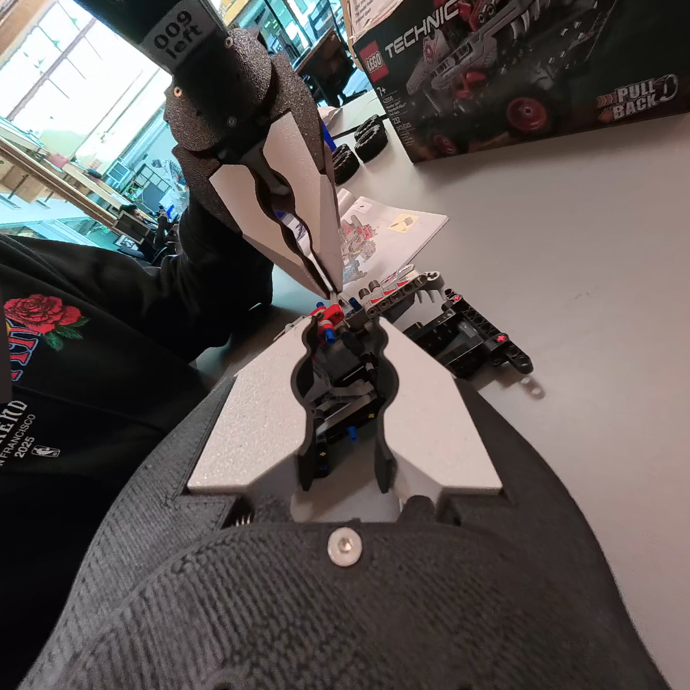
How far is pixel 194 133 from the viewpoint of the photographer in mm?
174

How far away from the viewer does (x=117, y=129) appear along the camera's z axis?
4.607 m

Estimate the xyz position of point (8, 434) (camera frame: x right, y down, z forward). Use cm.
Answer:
(-27.0, 7.2, 23.2)

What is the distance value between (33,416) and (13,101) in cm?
644.7

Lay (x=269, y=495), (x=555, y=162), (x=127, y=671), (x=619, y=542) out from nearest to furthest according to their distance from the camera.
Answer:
(x=127, y=671) < (x=269, y=495) < (x=619, y=542) < (x=555, y=162)

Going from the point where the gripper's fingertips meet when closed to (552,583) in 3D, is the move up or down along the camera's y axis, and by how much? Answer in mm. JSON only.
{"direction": "down", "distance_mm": 55}

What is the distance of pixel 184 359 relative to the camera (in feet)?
1.460

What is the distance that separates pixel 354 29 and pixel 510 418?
599mm

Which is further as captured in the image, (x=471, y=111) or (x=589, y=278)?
(x=471, y=111)

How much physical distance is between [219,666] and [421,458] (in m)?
0.049

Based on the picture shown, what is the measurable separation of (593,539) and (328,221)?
6.55 inches

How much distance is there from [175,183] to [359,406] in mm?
5632

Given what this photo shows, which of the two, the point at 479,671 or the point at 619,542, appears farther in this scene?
the point at 619,542

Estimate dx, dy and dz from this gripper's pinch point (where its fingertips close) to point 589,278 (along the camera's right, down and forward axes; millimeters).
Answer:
(145, -25, 19)

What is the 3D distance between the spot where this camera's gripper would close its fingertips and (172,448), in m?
0.100

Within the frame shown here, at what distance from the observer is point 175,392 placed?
0.369 m

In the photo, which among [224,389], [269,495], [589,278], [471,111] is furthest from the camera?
[471,111]

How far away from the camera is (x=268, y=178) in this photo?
0.660ft

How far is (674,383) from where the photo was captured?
12.7cm

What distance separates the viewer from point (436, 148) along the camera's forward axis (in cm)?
34.4

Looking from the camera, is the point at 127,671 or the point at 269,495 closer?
the point at 127,671

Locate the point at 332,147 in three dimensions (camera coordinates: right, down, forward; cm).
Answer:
(-2.7, -43.6, 64.0)

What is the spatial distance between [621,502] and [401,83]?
38.9 centimetres

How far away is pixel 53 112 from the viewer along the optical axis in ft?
13.792

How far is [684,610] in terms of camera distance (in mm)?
97

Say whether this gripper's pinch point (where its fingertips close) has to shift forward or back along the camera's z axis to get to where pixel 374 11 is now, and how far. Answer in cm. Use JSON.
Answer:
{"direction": "forward", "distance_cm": 24.7}

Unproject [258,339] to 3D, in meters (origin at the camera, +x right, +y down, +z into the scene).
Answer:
(-0.122, -0.008, 0.409)
